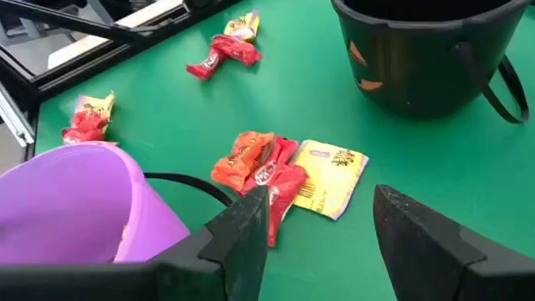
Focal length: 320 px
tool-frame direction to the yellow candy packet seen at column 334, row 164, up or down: down
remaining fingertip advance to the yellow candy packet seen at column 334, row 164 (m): 0.211
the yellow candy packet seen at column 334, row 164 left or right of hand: right
